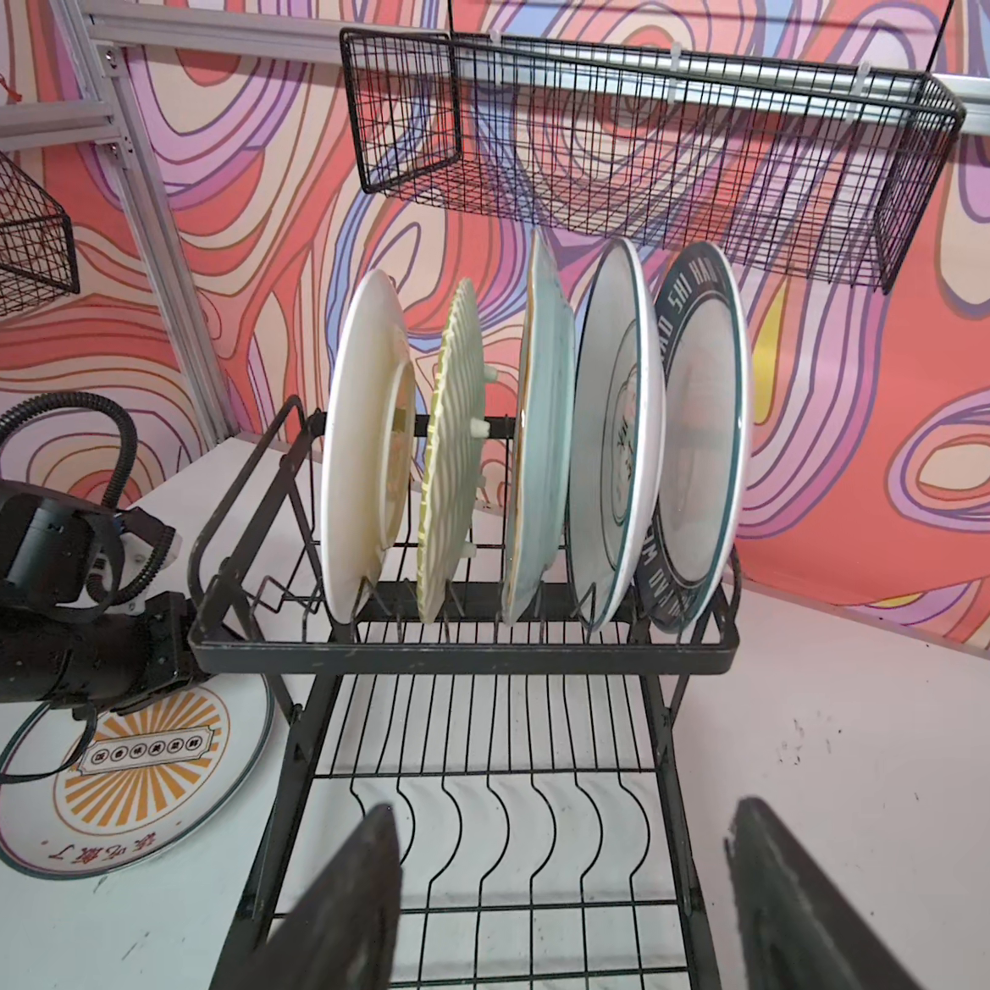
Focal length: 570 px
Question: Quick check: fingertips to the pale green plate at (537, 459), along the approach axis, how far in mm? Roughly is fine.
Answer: 154 millimeters ahead.

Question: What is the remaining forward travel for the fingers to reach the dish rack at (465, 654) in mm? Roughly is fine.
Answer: About 151 millimeters, forward only.

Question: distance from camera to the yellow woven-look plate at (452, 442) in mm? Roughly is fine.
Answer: The yellow woven-look plate at (452, 442) sits about 249 millimeters away.

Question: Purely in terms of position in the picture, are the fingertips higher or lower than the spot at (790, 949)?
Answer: In the picture, the fingertips appear higher than the spot at (790, 949).

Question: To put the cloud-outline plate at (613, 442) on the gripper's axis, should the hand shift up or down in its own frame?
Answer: For pointing at the cloud-outline plate at (613, 442), the required vertical shift in the tool frame is down.

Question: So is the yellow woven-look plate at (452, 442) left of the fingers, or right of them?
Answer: Looks like left.

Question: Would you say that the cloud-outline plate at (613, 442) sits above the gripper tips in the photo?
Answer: Yes.

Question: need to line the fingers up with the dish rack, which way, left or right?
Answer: For the dish rack, it's left.

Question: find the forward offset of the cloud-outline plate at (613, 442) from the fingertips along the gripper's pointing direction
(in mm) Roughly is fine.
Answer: 263 millimeters ahead.

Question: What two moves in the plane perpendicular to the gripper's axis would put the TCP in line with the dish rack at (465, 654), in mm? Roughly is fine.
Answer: The sideways and vertical offset from the gripper's axis to the dish rack at (465, 654) is 41 millimeters left and 92 millimeters down.

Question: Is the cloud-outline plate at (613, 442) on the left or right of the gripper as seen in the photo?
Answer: I'd say right.

